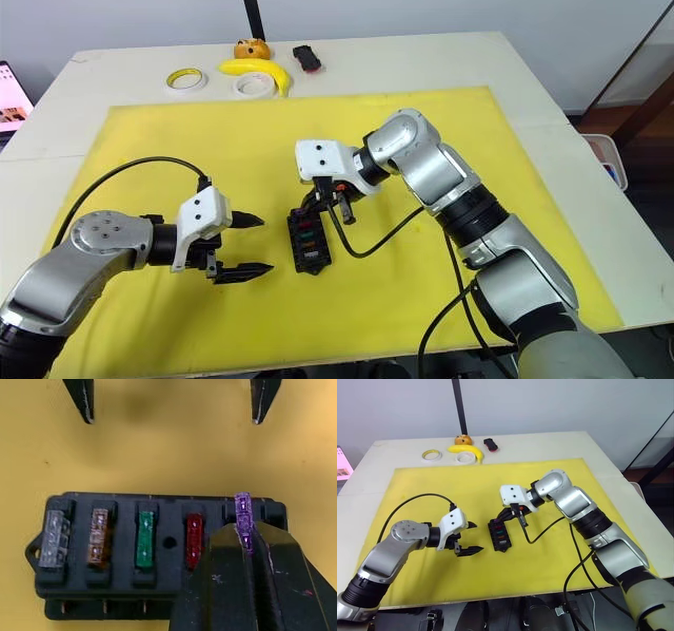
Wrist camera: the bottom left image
the grey fuse at <54, 538> overall length (inches): 0.8
the purple fuse at <243, 514> camera depth (inches): 4.1
estimated 3D distance, the green fuse at <143, 540> to the amber fuse at <100, 535> (inches): 0.6
